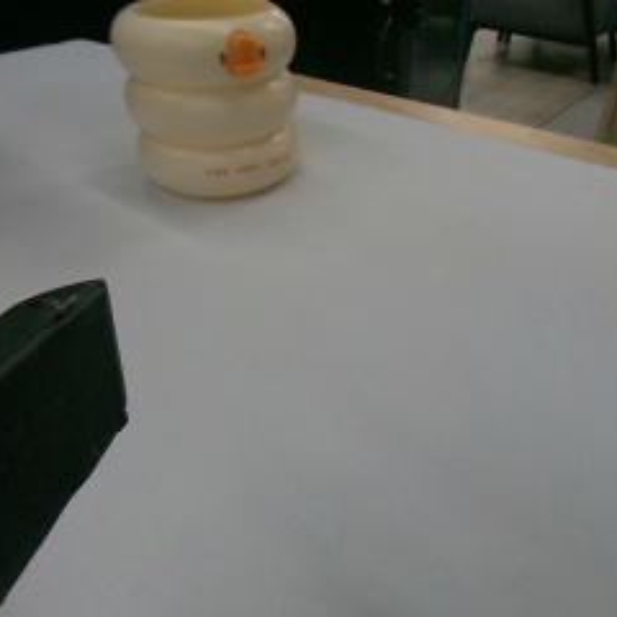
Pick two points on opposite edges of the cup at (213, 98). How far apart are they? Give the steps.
Physical size ≈ 9.7 cm
Endpoints: (127, 98), (296, 98)
Size in pixels = 296 - 127 = 169 px
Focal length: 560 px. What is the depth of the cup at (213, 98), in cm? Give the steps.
Depth = focal length * physical size / size in pixels = 560 * 9.7 / 169 = 32.1 cm
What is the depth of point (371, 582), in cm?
15.7
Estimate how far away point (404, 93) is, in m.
1.704
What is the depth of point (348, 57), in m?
1.544
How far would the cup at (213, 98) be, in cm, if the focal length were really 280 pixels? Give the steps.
Depth = focal length * physical size / size in pixels = 280 * 9.7 / 169 = 16.1 cm
